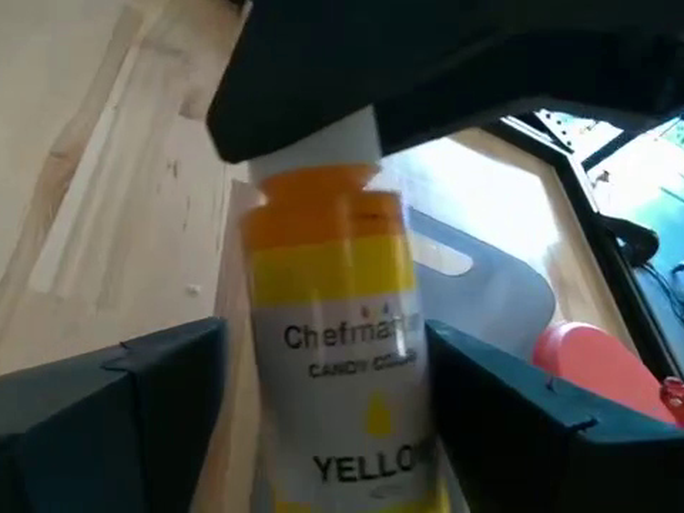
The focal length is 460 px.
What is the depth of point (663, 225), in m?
3.04
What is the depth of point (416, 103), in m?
0.10
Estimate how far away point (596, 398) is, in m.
0.07
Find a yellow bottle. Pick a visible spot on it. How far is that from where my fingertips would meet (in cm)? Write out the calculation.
Where the fingertips would meet: at (329, 336), depth ≈ 10.9 cm
Yellow bottle: at (351, 456), depth ≈ 8.1 cm
Ahead = object depth - fingertip depth = 8.1 - 10.9 = -2.8 cm
Right of the fingertips ≈ 0.1 cm
Down from the fingertips ≈ 1.6 cm
Straight-line distance = √(ahead² + right² + down²) = √((-2.8)² + 0.1² + 1.6²) = 3.2 cm
